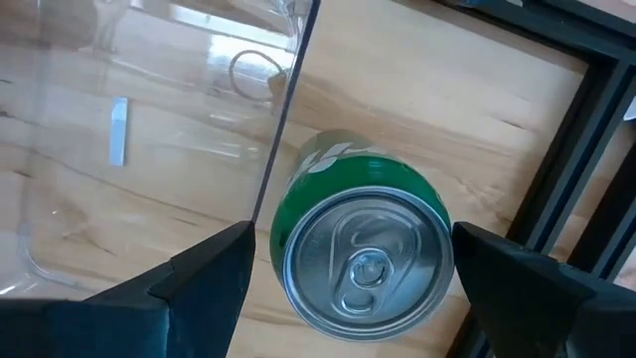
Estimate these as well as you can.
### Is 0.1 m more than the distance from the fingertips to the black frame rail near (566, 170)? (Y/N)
N.

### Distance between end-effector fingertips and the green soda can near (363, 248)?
Approximately 0.6 cm.

